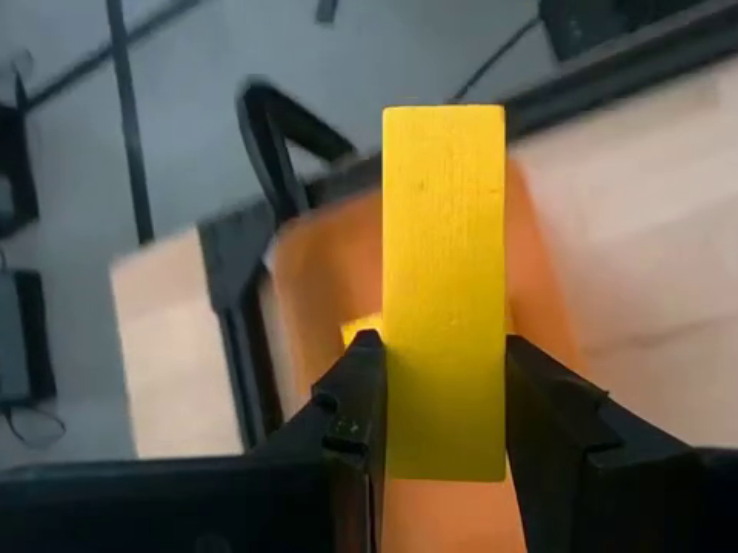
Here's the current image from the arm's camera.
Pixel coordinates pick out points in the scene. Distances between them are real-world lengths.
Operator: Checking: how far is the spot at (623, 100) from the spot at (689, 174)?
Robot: 4.9 centimeters
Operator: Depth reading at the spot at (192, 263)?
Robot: 35.9 centimeters
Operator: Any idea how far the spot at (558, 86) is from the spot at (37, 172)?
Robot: 213.6 centimeters
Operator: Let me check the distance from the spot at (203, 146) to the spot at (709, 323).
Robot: 153.3 centimeters
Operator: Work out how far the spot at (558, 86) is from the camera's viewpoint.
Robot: 24.1 centimeters
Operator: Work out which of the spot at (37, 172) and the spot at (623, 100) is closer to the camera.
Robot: the spot at (623, 100)
